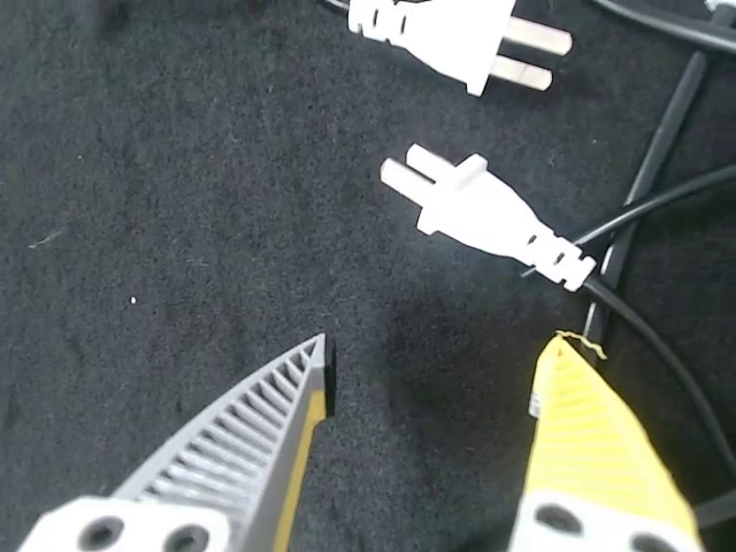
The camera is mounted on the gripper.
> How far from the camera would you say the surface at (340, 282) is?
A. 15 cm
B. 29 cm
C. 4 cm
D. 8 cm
A
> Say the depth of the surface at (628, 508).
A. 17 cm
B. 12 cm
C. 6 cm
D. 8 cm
D
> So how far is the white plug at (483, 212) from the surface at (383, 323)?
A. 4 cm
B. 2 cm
A
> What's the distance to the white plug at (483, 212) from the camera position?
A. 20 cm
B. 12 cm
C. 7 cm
B
